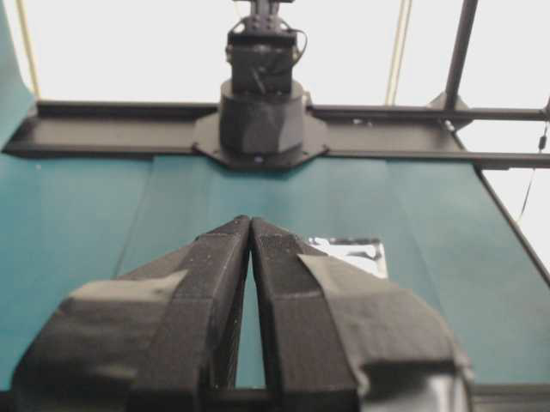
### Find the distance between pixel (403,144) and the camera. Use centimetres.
83.2

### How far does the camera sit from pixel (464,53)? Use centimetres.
84.0

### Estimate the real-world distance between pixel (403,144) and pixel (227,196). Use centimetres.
30.4

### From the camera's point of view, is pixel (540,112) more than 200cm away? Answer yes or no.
no

